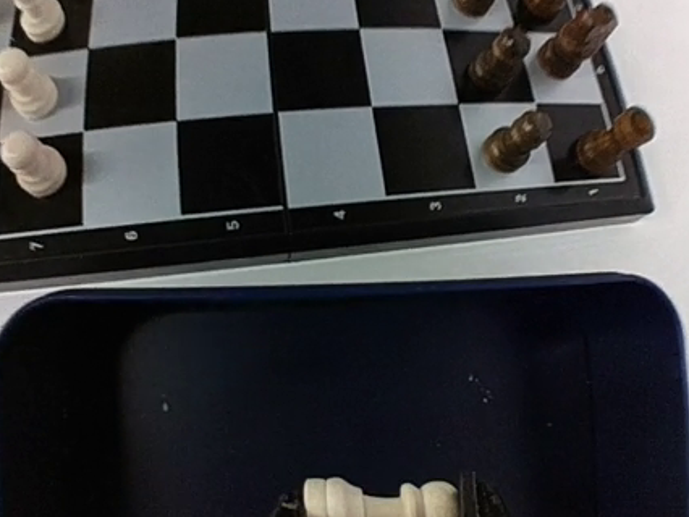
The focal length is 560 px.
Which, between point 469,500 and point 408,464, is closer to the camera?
point 469,500

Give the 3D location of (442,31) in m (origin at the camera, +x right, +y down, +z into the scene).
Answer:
(0.036, -0.084, 0.192)

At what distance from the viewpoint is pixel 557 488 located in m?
0.18

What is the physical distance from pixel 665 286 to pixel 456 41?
0.13m

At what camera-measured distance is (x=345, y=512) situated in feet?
0.28

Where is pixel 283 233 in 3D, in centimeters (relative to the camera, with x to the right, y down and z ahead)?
(-1.9, -0.8, 17.0)

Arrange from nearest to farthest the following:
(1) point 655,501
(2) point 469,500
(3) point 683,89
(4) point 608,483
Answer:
(2) point 469,500, (1) point 655,501, (4) point 608,483, (3) point 683,89

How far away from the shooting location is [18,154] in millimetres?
134

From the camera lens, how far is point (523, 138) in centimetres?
16.6

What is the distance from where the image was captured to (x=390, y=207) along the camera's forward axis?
17.7 centimetres

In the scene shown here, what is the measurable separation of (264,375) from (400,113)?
98 millimetres

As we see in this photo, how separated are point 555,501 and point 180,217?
160 mm

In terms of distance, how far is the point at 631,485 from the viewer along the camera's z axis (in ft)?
0.47

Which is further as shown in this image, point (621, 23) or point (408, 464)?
point (621, 23)

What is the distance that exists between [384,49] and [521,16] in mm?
62

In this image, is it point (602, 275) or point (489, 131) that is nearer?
point (602, 275)

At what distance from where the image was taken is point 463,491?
0.09 m

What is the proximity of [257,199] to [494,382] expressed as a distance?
101mm

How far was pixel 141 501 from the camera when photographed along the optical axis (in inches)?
6.28

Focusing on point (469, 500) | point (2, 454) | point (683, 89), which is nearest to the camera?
point (469, 500)

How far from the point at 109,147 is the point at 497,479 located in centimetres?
17.0

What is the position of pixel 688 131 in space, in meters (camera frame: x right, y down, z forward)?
(0.163, -0.060, 0.225)

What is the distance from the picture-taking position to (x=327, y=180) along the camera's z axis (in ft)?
0.57
